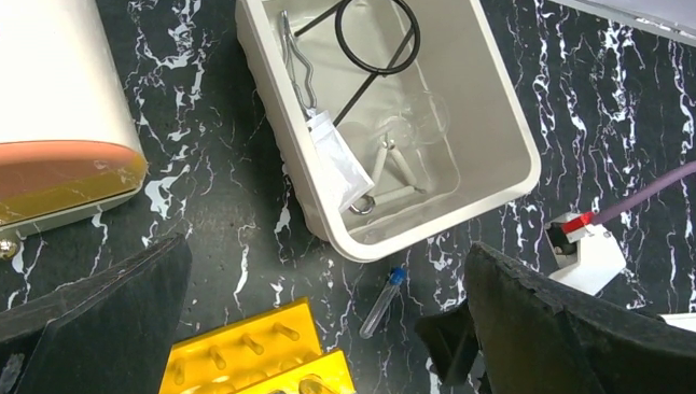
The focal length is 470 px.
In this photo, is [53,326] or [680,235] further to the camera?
[680,235]

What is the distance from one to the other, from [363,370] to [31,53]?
0.41 meters

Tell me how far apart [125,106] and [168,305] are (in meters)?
0.22

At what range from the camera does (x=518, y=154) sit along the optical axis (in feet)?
1.43

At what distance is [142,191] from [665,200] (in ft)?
2.32

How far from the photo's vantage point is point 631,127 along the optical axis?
2.250ft

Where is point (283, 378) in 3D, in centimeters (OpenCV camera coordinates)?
(-5.3, 14.8, 37.9)

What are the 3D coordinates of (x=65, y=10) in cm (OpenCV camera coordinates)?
(-16.0, -10.6, 25.3)

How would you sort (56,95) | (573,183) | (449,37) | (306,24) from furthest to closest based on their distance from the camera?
(573,183)
(306,24)
(449,37)
(56,95)

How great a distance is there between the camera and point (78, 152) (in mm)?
231

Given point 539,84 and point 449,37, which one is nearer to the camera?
point 449,37

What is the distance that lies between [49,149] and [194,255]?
248 mm

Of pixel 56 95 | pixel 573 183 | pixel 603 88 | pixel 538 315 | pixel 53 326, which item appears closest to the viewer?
pixel 53 326

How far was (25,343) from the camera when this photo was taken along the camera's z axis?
0.224ft

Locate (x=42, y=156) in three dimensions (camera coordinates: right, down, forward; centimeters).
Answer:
(-14.7, -1.9, 21.7)

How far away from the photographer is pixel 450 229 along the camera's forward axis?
1.828 feet

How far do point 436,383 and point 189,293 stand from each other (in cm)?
28.9

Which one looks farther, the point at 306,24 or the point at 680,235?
the point at 680,235

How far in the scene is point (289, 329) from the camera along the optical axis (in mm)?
441

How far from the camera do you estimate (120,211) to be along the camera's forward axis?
1.420 feet

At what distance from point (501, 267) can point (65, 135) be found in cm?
21.3

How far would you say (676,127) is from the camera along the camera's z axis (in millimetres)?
719

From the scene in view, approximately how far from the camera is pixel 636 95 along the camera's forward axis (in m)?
0.70
